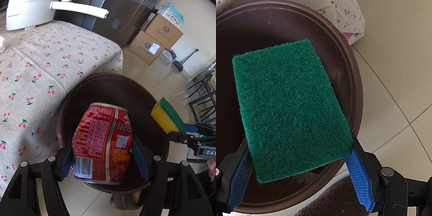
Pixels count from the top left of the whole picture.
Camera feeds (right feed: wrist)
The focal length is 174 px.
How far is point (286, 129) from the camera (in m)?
0.091
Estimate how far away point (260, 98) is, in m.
0.098
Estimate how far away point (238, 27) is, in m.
0.238
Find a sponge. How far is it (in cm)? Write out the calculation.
Location: (290, 116)
Edge pixels: (242, 121), (335, 96)
Apparent size = √((335 − 242)² + (121 − 96)²) = 96 px
True size ≈ 5.5 cm
Depth = focal length × true size ÷ apparent size = 174 × 5.5 ÷ 96 = 10.0 cm
